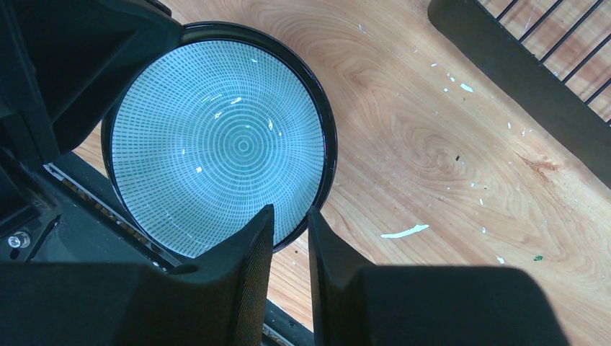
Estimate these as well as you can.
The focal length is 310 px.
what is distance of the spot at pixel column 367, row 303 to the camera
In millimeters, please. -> 32 mm.
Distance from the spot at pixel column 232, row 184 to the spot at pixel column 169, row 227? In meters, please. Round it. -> 0.04 m.
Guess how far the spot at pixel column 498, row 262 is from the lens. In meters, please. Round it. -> 0.22 m.
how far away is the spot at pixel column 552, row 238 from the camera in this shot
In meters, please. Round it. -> 0.22 m.
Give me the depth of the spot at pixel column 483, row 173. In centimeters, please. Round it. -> 21 cm.
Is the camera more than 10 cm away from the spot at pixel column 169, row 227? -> Yep.
